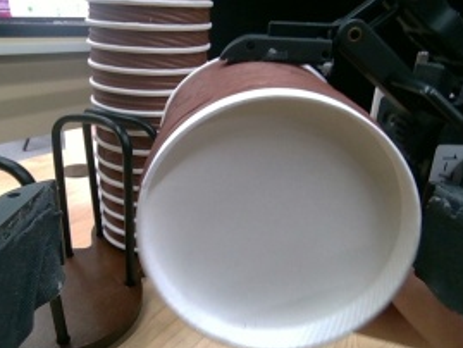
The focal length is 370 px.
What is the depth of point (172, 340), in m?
0.25
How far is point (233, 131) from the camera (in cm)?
8.3
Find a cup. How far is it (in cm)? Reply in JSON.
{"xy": [279, 204], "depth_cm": 8.8}
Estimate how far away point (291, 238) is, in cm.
9.0
